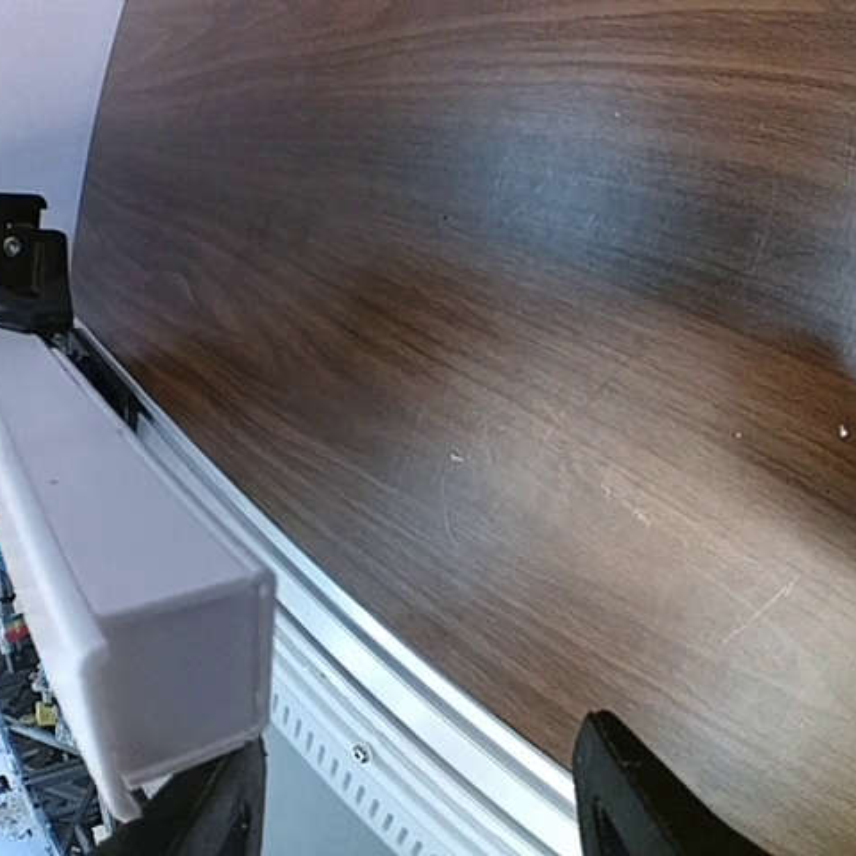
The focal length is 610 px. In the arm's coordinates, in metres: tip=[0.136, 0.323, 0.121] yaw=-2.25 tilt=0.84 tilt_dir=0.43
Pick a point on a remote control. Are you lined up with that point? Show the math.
Remote control: at (98, 553)
Going straight down, the gripper lands at: (672, 578)
Gap right in the picture ≈ -0.003 m
Gap up in the picture ≈ 0.044 m
Picture right, in the arm's axes = (cos(yaw), sin(yaw)) = (cos(-2.25), sin(-2.25)) = (-0.628, -0.778)
Picture up, in the arm's axes = (-sin(yaw), cos(yaw)) = (0.778, -0.628)
Move = gap right * picture right + gap up * picture up = -0.003 * (-0.628, -0.778) + 0.044 * (0.778, -0.628) = (0.036, -0.025) m
Target = tip + move = (0.136, 0.323) + (0.036, -0.025) = (0.172, 0.298) m
Distance to move = sqrt(0.036^2 + (-0.025)^2) = 0.044 m
Lined up (within 0.02 m)? 0.044 >= 0.02, so no
